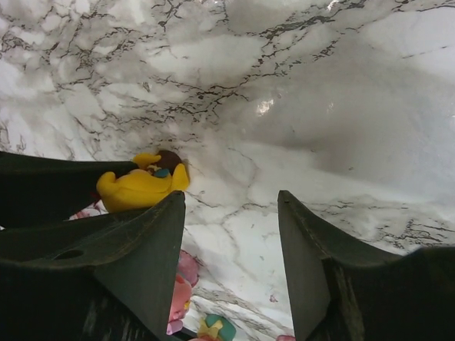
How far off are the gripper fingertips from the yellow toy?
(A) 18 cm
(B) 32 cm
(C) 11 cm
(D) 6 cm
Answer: D
